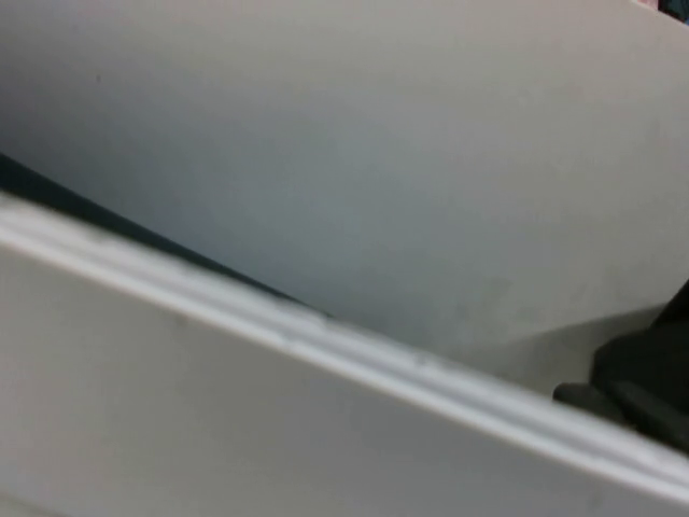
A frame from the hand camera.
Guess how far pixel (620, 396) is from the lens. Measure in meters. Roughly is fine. 0.11
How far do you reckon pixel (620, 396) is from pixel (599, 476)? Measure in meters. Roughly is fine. 0.03
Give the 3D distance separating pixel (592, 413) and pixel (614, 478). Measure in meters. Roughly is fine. 0.02
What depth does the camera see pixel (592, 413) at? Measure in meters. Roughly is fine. 0.10
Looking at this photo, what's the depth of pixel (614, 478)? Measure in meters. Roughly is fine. 0.08
